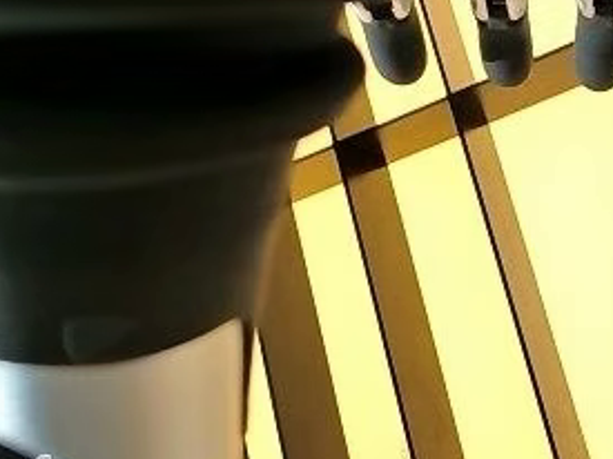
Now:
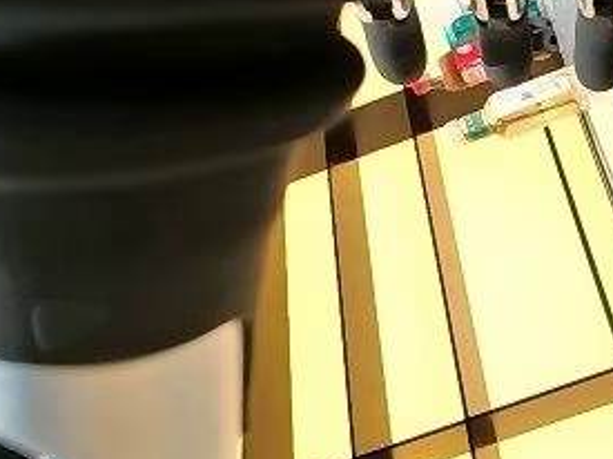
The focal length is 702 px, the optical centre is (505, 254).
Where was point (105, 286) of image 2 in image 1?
on the gripper
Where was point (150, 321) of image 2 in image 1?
on the gripper
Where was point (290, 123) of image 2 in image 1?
on the gripper
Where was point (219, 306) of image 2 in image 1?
on the gripper
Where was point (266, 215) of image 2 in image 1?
on the gripper
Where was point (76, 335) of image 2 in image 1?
on the gripper
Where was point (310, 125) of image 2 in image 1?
on the gripper
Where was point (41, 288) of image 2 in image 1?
on the gripper
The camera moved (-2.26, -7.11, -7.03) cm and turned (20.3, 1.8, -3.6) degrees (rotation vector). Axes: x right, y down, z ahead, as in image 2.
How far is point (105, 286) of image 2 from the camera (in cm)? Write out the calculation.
Match in image 1: it moves with the camera, so can't triangulate
Depth ≈ 5.9 cm
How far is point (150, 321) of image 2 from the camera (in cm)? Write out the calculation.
Match in image 1: it moves with the camera, so can't triangulate
Depth ≈ 6.2 cm
